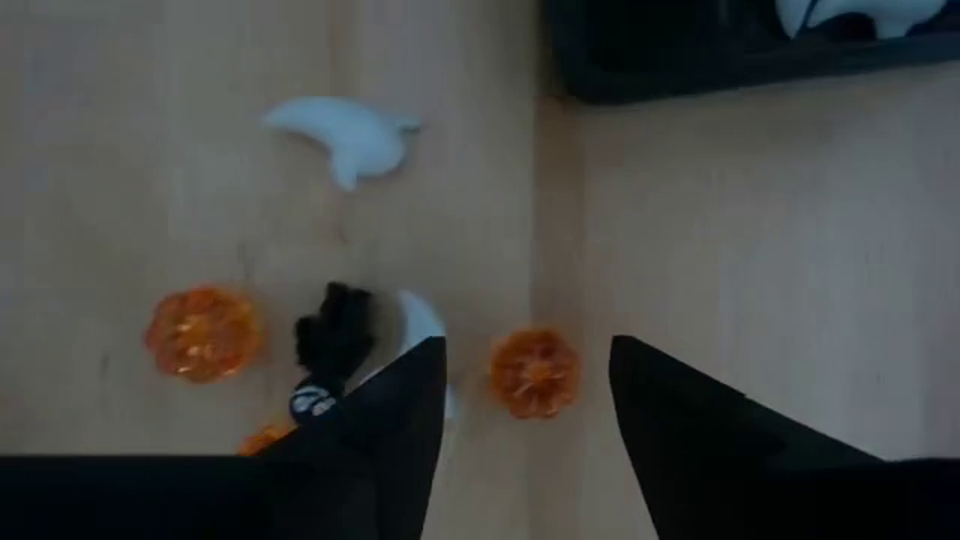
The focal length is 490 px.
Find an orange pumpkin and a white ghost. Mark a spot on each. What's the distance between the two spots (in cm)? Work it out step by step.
Orange pumpkin: pixel (534, 372), depth ≈ 12.4 cm
White ghost: pixel (345, 135), depth ≈ 12.2 cm
Offset in the image plane ≈ 7.6 cm
Depth offset = 12.4 - 12.2 = 0.2 cm
Distance = √(offset in the image plane² + depth offset²) = √(7.6² + 0.2²) = 7.6 cm
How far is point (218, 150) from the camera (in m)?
0.123
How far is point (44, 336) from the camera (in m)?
0.121
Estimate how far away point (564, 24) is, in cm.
12.6
